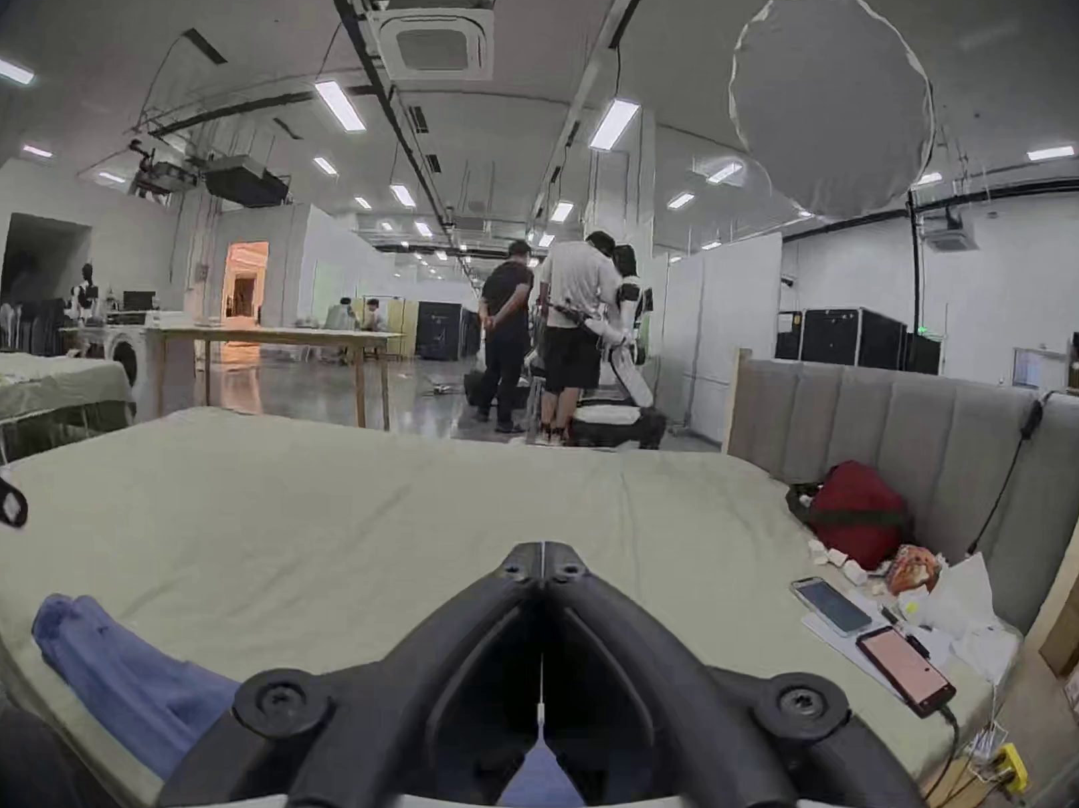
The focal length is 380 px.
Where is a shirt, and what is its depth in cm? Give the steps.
Position in the image: (582, 280)
Opposite edges: (550, 287), (620, 277)
Apparent span = √((620 - 550)² + (287 - 277)²) = 71 px
Real span ≈ 50.8 cm
Distance from the camera = focal length × real span / apparent span = 380 × 50.8 / 71 = 271.9 cm
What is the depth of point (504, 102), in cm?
535.9
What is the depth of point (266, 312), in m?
5.877
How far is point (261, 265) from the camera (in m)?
5.976
